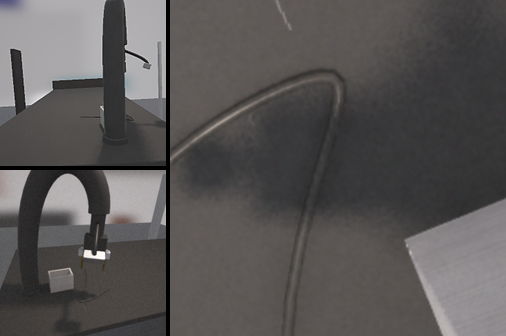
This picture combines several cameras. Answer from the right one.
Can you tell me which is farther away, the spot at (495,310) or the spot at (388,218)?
spot at (388,218)
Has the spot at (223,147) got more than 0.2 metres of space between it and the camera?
Yes
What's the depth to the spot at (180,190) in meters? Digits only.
0.254
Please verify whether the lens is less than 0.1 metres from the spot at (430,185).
No
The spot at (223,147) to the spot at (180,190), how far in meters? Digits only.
0.029
